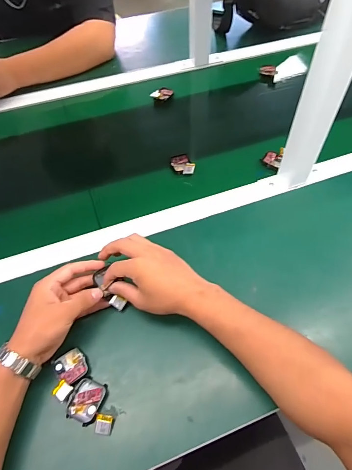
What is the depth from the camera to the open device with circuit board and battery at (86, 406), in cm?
38.9
